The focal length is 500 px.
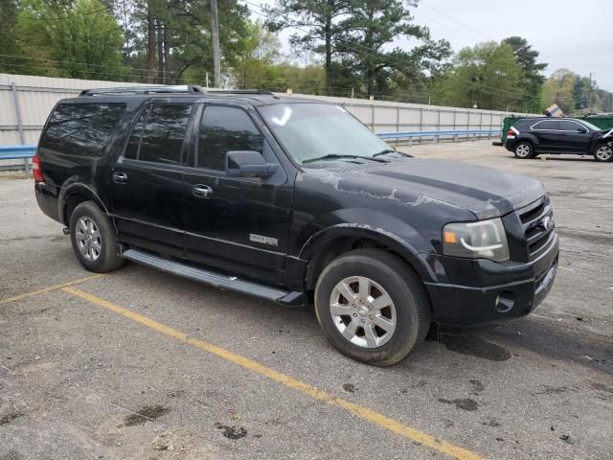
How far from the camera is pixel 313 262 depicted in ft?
12.0

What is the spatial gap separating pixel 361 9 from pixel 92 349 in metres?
50.4

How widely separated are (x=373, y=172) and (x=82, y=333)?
103 inches

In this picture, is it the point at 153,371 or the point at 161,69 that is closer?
the point at 153,371

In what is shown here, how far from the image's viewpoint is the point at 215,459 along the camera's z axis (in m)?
2.56

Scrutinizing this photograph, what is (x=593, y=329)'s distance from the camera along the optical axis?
415 cm

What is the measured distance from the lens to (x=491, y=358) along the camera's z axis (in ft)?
12.0

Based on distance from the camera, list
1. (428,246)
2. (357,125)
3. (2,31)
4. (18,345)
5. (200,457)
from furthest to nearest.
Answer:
(2,31), (357,125), (18,345), (428,246), (200,457)

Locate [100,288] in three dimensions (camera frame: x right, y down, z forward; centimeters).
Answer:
(-206, 59, 497)

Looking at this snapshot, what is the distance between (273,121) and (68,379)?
2.37m

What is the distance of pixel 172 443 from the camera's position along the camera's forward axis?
8.82 ft

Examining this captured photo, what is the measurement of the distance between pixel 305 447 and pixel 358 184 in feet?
5.59

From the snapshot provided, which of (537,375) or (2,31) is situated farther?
(2,31)

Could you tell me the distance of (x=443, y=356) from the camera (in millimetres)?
3666

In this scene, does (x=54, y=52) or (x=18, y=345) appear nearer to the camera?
(x=18, y=345)

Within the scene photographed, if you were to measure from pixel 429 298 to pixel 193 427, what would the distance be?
165cm

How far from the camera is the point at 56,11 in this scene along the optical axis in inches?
1796

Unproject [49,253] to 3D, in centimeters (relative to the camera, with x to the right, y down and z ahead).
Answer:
(-318, 29, 615)

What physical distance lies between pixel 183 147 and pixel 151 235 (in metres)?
0.92

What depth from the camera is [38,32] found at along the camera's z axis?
4538cm

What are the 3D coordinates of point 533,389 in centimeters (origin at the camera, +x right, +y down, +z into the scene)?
(148, 104, 324)

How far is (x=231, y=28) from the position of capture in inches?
1586

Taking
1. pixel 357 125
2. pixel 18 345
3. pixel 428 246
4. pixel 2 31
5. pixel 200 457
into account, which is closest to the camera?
pixel 200 457
